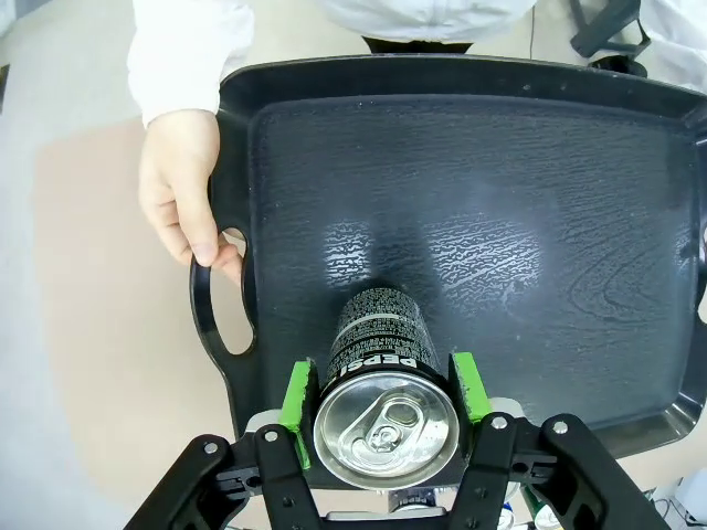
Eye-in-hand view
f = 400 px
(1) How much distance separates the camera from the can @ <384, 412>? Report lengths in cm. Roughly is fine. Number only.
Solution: 12
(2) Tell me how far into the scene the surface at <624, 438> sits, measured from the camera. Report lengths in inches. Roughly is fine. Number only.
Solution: 10
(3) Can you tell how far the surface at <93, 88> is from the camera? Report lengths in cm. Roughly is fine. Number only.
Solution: 121
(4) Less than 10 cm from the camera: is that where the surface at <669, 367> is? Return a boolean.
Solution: false
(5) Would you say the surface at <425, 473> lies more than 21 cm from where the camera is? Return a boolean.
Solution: false
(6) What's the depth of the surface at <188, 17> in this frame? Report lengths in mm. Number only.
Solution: 194
